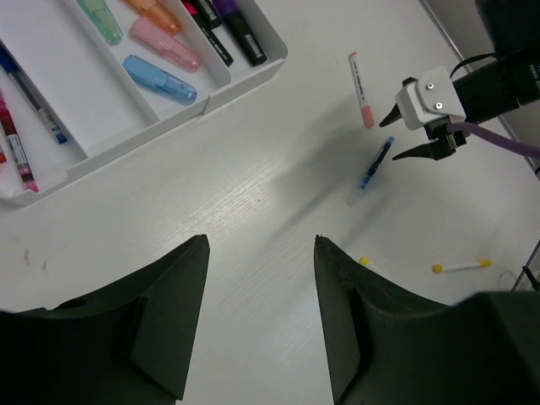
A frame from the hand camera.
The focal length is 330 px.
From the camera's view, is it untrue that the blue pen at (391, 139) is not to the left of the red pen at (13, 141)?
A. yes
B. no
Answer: B
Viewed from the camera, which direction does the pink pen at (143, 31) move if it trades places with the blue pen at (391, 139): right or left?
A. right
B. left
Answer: A
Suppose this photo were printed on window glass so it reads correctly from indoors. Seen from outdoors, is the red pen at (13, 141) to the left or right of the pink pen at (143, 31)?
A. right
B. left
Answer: A
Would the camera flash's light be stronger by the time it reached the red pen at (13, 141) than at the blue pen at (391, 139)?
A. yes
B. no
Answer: A
